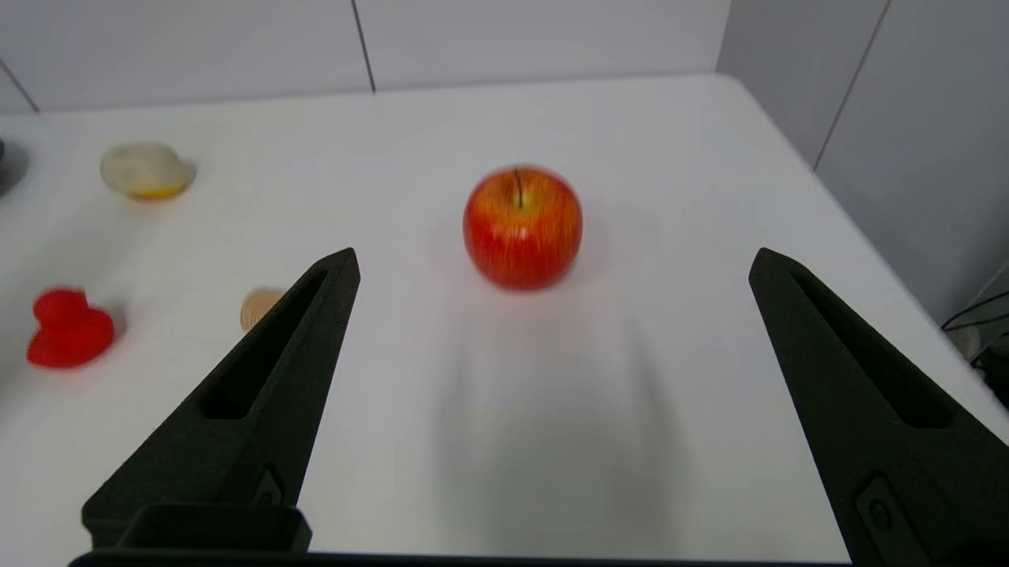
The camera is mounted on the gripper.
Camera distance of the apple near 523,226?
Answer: Roughly 31.1 centimeters.
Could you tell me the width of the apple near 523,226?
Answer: Roughly 7.6 centimeters.
